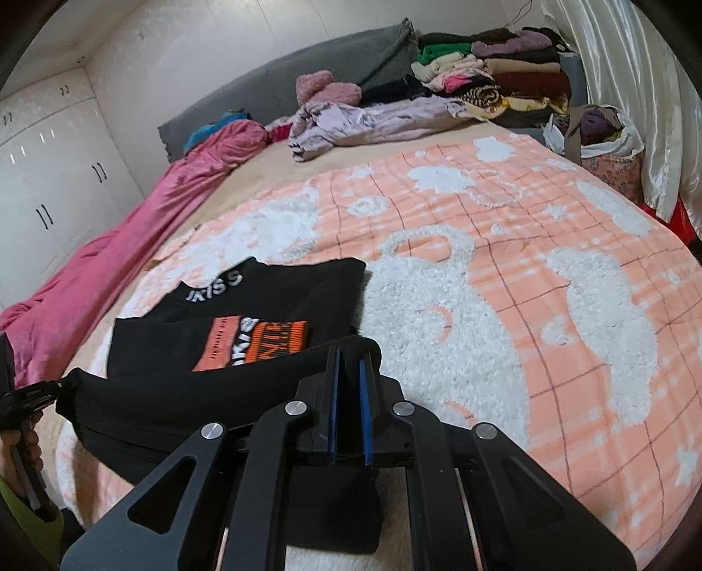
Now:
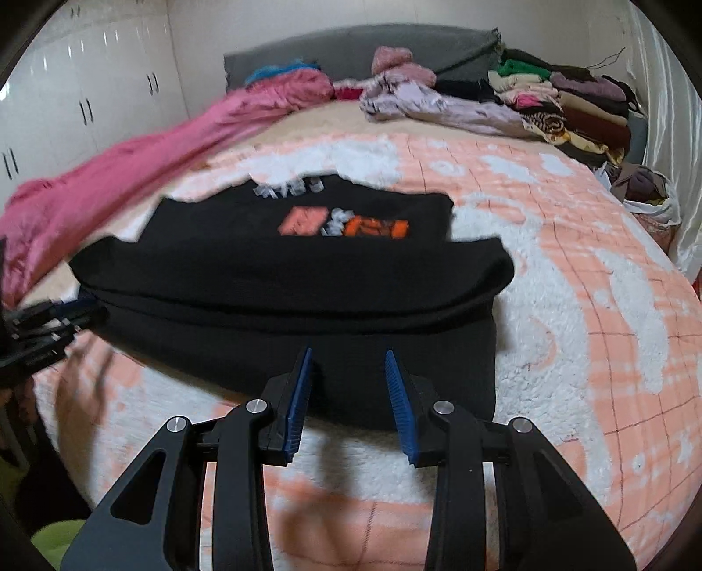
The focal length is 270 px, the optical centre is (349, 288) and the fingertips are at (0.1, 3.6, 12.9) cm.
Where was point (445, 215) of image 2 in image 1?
[353, 286]
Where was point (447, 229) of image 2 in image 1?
[358, 302]
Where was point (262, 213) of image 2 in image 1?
[193, 324]
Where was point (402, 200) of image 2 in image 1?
[309, 279]
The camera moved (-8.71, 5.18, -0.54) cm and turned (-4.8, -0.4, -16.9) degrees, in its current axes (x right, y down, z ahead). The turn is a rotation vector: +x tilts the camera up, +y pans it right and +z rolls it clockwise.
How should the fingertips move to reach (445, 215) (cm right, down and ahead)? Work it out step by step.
Match in image 1: (353, 286)
Lens distortion: too large to triangulate
Estimated depth: about 23.9 cm
Right of the camera: about 9.2 cm
Down from the camera: about -7.0 cm
From the fingertips = (right, down, depth) - fingertips = (9.2, -7.0, 23.9) - (0.1, 3.6, 12.9) = (9.1, -10.6, 11.0) cm
Would the fingertips close on that exact spot? no
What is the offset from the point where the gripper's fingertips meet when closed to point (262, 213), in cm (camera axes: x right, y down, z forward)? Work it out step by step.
Match in image 1: (193, 324)
Lens distortion: too large to triangulate
Estimated depth: about 28.6 cm
Right of the camera: about -9.8 cm
Down from the camera: about -8.6 cm
From the fingertips = (right, down, depth) - fingertips = (-9.8, -8.6, 28.6) - (0.1, 3.6, 12.9) = (-9.9, -12.2, 15.7) cm
Would the fingertips close on that exact spot? no
